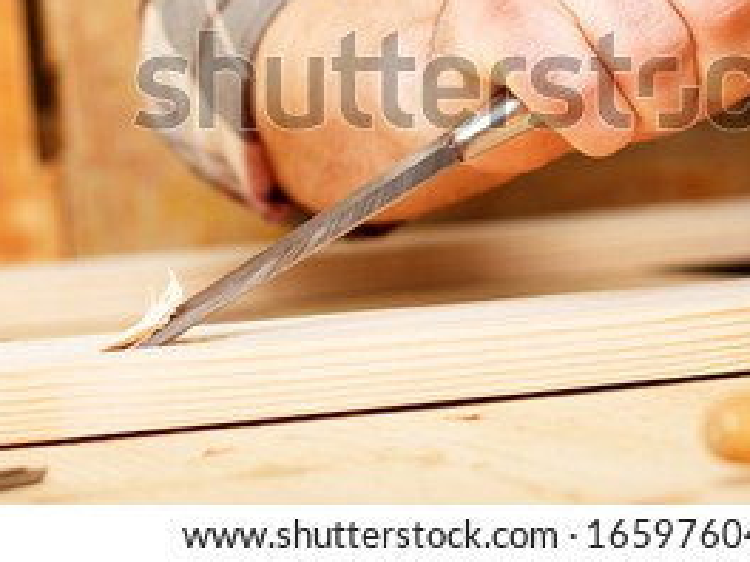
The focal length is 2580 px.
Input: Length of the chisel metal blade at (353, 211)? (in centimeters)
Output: approx. 12.9cm
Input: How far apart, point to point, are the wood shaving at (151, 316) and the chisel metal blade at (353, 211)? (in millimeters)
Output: approx. 66mm
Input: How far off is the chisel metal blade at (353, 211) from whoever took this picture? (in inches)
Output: approx. 29.3in
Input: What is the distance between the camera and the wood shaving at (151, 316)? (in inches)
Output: approx. 28.5in
